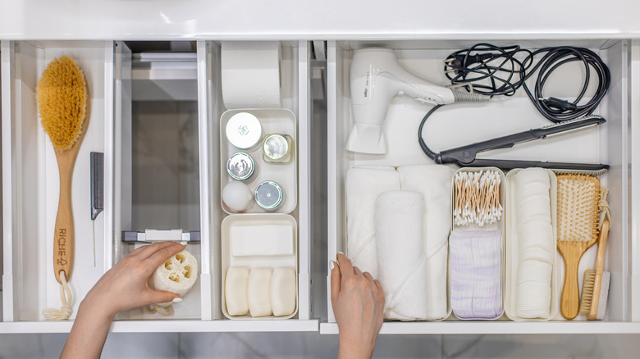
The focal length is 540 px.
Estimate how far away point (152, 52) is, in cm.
85.2
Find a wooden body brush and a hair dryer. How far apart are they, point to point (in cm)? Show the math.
Wooden body brush: at (66, 147), depth ≈ 79.9 cm
Hair dryer: at (380, 92), depth ≈ 78.8 cm
Gap across the image ≈ 47.0 cm
Depth gap = 79.9 − 78.8 = 1.1 cm
Straight-line distance = √(gap across the image² + depth gap²) = √(47.0² + 1.1²) = 47.0 cm
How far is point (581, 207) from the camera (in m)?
0.790
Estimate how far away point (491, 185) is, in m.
0.771
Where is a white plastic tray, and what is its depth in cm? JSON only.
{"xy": [482, 228], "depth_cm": 79.0}
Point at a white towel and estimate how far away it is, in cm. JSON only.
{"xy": [432, 227], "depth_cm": 77.1}
